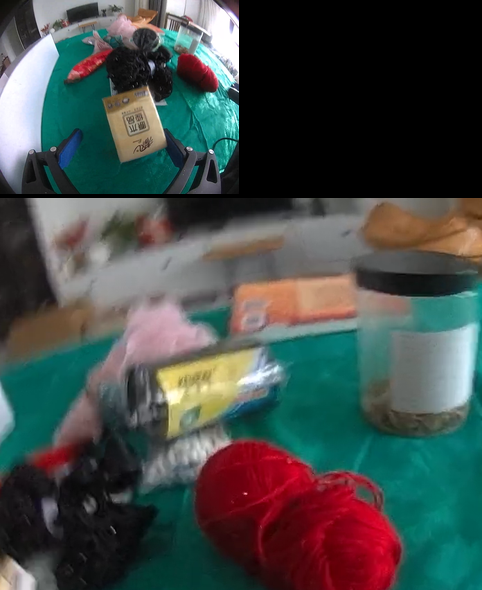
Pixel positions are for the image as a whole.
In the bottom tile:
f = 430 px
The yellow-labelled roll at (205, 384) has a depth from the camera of 29.6 cm.
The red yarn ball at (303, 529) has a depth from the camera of 18.1 cm.
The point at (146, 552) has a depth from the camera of 25.5 cm.
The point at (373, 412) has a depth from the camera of 31.1 cm.
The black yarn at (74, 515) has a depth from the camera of 23.5 cm.
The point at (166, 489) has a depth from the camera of 30.0 cm.
